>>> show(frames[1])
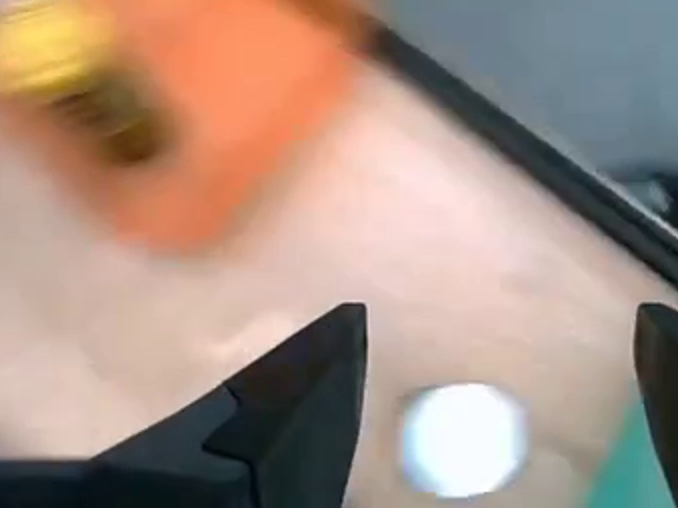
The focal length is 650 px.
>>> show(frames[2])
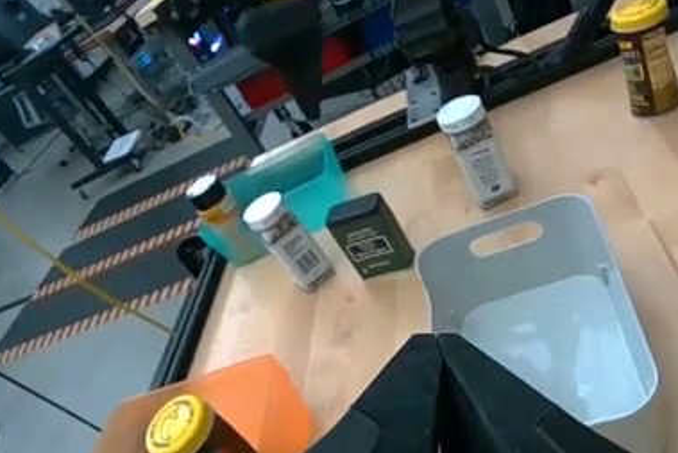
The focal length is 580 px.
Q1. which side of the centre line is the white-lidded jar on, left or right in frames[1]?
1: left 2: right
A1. 2

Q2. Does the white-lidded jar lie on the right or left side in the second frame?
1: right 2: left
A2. 1

